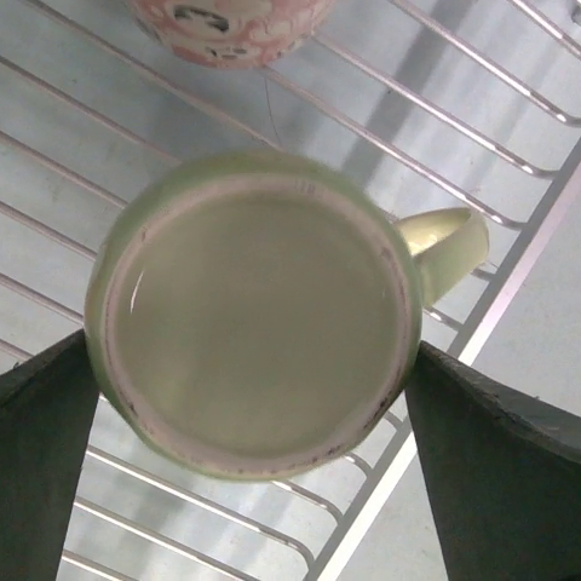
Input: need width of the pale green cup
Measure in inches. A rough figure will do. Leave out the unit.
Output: 3
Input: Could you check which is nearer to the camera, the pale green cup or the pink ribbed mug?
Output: pale green cup
